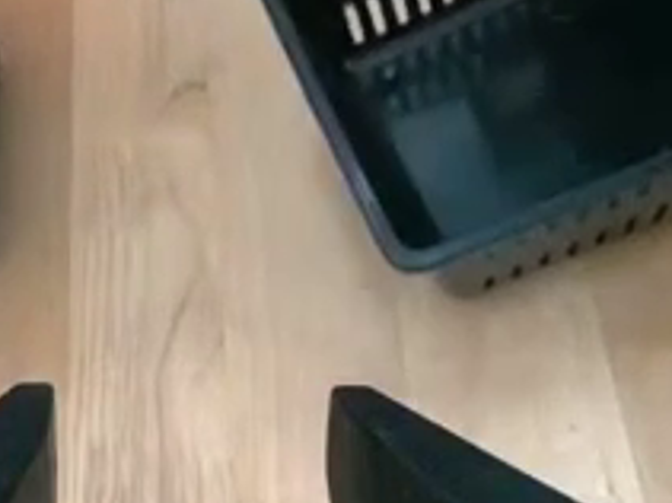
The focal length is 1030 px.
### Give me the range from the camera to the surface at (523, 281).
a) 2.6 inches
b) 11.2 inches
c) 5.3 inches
b

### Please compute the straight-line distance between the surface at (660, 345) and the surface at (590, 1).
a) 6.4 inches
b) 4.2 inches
b

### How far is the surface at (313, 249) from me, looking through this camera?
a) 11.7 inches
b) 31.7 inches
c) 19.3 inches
a

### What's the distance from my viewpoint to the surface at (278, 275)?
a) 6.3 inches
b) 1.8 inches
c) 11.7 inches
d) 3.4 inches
c

